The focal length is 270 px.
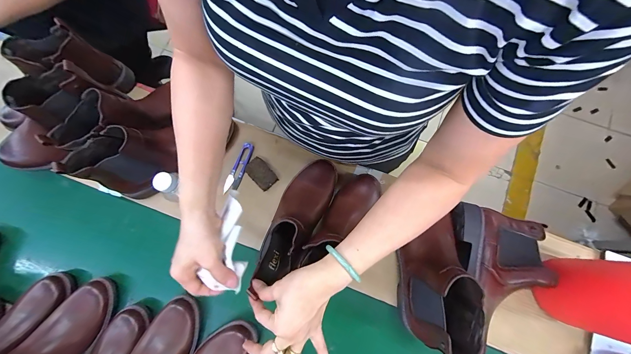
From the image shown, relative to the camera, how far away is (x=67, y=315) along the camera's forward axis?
20.17 inches

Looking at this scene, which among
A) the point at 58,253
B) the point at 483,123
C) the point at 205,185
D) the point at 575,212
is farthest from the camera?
the point at 575,212

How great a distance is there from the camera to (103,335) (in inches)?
19.96

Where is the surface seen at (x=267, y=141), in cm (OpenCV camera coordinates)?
(-10.7, -7.9, 59.6)

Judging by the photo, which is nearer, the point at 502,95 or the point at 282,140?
the point at 502,95

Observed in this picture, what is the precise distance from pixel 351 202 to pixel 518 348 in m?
0.399

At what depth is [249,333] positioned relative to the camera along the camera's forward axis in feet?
1.658

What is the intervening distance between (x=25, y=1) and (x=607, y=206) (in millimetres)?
2063

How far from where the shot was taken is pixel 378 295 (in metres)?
0.505

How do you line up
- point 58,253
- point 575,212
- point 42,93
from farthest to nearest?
point 575,212 → point 58,253 → point 42,93

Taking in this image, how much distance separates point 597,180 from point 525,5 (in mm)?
1715

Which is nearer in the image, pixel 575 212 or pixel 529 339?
pixel 529 339

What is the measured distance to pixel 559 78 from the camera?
0.611ft

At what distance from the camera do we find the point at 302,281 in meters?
0.323

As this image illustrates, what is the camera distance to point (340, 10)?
194 mm

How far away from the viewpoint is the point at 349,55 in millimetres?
219

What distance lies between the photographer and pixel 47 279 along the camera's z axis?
52.6 centimetres

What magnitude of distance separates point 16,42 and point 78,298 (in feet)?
1.587

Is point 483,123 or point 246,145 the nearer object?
point 483,123

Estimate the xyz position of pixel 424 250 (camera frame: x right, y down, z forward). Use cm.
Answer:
(18.7, 12.5, 45.4)

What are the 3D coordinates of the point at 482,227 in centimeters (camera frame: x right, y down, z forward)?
(29.5, 8.9, 46.9)

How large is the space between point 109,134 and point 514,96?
22.29 inches

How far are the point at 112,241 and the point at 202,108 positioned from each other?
472 millimetres
